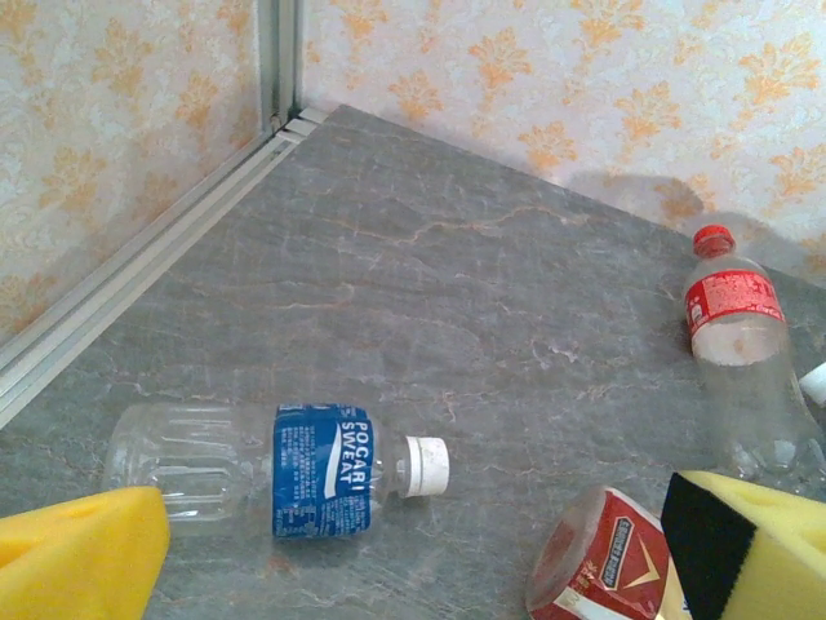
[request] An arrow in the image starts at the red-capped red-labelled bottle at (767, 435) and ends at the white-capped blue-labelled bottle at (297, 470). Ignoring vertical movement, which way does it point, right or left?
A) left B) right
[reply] A)
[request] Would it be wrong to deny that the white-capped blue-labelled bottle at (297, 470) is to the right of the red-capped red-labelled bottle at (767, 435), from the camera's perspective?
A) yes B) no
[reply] B)
